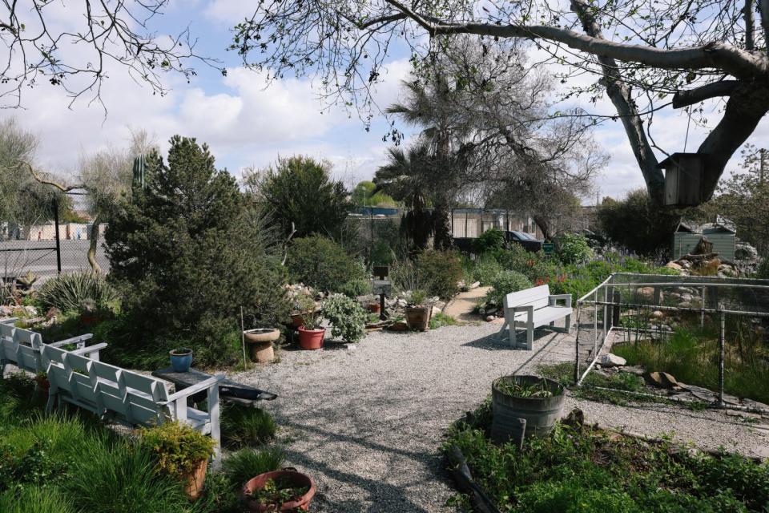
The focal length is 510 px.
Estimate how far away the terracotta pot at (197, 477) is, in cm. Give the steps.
Edge pixels: (198, 461), (191, 499)
Real span ≈ 26.0 cm
Span in the image = √((198 - 191)² + (499 - 461)²) = 39 px
Depth = focal length × real span / span in the image = 510 × 26.0 / 39 = 340.0 cm
